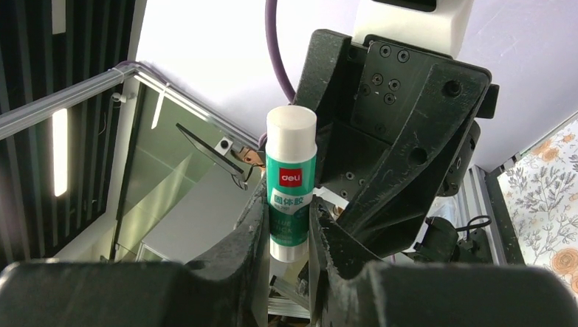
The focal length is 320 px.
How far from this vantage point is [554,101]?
641 mm

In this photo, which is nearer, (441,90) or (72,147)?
(441,90)

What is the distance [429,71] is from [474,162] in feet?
2.394

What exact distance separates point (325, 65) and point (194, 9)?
28.40 inches

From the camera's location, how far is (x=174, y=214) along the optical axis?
246.3 cm

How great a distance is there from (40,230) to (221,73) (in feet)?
11.057

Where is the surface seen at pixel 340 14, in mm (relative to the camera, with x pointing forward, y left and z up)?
(675, -110, 317)

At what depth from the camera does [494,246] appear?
560mm

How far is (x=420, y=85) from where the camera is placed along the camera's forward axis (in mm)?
158

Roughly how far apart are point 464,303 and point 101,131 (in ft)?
11.577

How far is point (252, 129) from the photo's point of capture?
92.8 cm

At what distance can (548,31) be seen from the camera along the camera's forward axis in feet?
1.904

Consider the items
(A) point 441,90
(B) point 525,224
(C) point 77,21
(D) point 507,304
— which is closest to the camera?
(D) point 507,304

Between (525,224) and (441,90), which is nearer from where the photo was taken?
(441,90)

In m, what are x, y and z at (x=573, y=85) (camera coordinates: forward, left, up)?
(0.617, -0.560, 0.153)

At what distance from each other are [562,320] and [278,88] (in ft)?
2.697

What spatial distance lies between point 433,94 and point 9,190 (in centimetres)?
322.9

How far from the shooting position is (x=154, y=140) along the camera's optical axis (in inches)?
133.70

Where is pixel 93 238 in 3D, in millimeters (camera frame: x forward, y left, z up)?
(3956, 2431, -926)

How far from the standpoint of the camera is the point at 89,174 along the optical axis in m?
3.332

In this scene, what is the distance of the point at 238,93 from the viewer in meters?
0.872

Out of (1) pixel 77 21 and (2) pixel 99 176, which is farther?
(2) pixel 99 176

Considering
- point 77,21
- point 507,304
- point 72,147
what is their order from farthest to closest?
point 72,147 > point 77,21 > point 507,304
